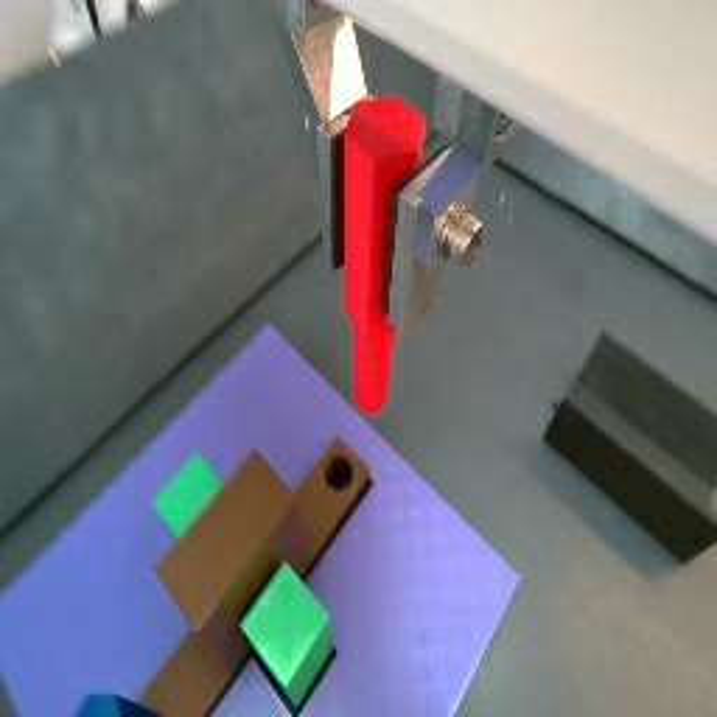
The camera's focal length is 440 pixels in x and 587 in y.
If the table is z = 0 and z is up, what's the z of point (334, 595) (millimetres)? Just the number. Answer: 54
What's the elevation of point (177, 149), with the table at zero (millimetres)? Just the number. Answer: 98
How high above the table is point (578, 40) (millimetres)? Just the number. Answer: 301
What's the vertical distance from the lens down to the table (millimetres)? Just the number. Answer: 328
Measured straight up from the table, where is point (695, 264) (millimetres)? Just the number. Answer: 16
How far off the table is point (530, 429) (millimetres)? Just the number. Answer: 0
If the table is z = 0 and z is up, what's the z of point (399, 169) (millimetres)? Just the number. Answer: 257
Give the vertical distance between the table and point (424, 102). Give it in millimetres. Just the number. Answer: 32
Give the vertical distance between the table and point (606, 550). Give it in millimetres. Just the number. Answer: 0
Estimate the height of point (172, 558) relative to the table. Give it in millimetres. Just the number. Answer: 134
